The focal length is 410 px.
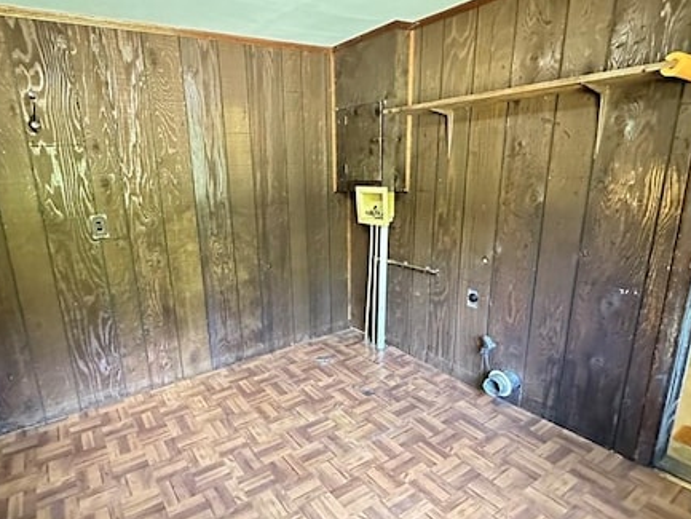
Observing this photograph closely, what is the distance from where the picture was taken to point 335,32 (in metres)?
2.57

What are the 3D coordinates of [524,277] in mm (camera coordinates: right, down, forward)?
(905, 96, 2278)

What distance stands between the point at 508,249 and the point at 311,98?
5.38 ft

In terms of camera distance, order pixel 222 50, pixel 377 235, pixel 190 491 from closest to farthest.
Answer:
pixel 190 491 → pixel 222 50 → pixel 377 235

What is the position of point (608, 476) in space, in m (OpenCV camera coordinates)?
(1.12, 0.94, 1.92)

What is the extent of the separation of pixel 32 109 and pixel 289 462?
2109 mm

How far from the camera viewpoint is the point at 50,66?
1.89 m

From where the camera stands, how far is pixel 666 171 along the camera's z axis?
1788 millimetres

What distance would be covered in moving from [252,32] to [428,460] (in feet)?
8.20

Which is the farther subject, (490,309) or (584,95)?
(490,309)

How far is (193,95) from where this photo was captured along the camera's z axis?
2361mm

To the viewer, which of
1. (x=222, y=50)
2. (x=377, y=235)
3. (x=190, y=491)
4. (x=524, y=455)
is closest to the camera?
(x=190, y=491)

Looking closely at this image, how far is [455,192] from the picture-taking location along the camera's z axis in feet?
8.19

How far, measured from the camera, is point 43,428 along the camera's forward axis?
2069mm

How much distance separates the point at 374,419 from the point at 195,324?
1.27 meters

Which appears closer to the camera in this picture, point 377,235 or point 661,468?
point 661,468

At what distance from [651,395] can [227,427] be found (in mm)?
1969

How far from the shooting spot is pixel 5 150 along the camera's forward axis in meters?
1.83

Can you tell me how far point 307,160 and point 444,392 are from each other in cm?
177

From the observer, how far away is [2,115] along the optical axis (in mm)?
1802

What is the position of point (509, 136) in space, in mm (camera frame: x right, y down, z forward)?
(810, -620, 2229)

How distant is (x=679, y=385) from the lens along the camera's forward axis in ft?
6.30

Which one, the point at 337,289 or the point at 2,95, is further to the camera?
the point at 337,289
